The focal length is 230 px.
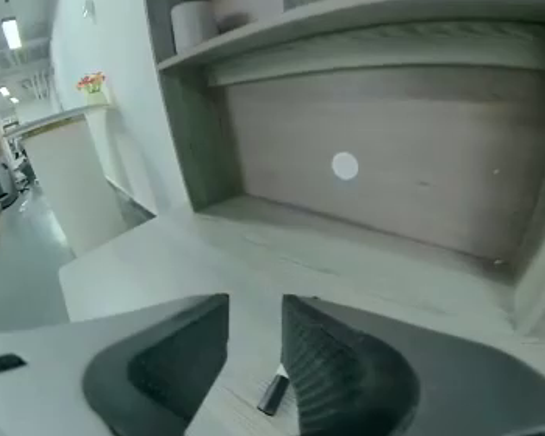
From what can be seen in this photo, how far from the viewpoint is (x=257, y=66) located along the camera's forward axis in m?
0.37

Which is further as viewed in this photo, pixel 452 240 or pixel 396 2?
pixel 452 240

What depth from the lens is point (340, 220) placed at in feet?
1.48

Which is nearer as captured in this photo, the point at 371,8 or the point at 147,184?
the point at 371,8

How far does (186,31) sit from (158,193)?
3.008ft

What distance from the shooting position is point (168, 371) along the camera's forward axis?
0.07m

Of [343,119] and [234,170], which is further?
[234,170]

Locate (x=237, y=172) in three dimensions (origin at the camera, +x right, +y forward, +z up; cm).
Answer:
(-8.8, 57.4, 11.5)

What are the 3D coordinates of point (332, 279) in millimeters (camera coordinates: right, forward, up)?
(85, 331, -88)

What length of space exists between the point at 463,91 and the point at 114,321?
15.15 inches

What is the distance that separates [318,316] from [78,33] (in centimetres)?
211.1

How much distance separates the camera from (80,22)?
0.93 m

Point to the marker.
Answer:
(274,393)

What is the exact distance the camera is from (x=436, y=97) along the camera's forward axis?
250mm

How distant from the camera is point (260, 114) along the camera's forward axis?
0.44 m

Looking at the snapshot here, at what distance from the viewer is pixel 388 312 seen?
0.892 feet

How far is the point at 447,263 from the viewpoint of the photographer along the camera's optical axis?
315 millimetres

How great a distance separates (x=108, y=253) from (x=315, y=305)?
18.93 inches
